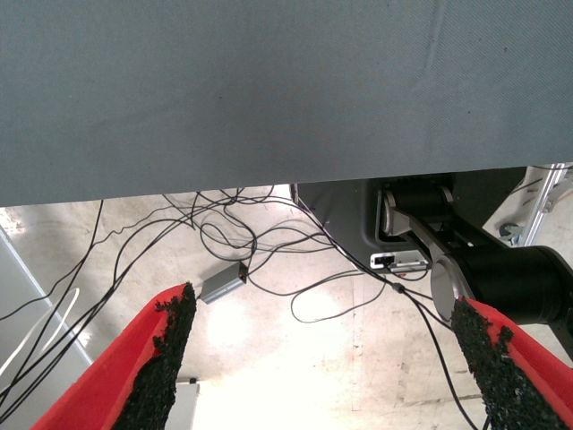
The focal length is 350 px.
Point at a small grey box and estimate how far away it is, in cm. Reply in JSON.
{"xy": [222, 283], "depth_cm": 144.5}
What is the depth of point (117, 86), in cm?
20.8
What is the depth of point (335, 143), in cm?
23.4
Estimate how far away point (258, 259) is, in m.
1.468
